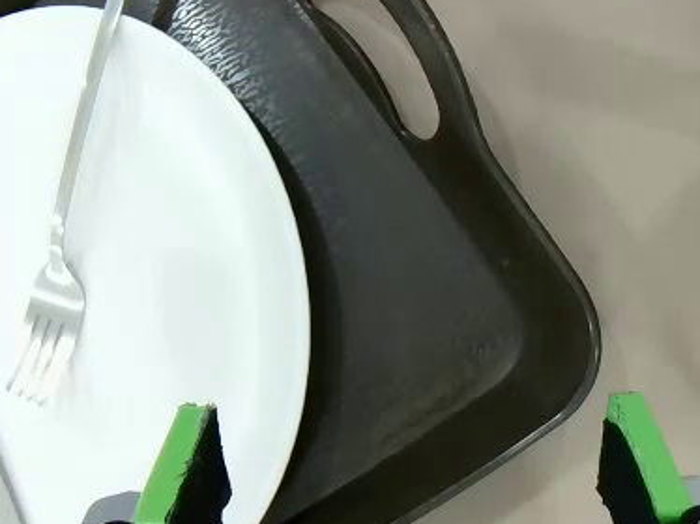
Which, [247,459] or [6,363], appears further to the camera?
[6,363]

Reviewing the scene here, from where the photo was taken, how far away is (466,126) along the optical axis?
0.217 m

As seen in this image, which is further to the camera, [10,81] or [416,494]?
[10,81]

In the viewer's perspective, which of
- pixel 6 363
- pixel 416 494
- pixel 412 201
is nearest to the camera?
pixel 416 494

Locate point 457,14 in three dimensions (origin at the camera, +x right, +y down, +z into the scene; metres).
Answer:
(0.040, -0.094, 0.245)

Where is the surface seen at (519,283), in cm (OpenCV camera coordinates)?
(5.9, 0.8, 23.1)

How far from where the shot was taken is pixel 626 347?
0.226 metres

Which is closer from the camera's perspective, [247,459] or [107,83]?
[247,459]

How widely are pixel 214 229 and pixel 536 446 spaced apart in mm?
139

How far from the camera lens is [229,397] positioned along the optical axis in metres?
0.237

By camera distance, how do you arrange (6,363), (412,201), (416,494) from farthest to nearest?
(6,363), (412,201), (416,494)

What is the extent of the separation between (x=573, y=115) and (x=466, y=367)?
9.9 centimetres

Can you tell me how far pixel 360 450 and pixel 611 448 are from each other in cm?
13.1

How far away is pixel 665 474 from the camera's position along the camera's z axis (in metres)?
0.104

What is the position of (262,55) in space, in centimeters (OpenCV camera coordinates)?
(-3.5, -8.1, 25.8)

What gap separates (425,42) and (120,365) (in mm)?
166

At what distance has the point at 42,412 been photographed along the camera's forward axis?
0.856 ft

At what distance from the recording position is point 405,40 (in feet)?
0.815

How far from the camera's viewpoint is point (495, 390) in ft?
0.764

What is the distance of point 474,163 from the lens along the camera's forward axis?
8.69 inches

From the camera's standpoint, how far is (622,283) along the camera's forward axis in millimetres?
228

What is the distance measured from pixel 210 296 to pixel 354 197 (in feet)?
0.209

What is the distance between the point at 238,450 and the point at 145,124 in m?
0.125
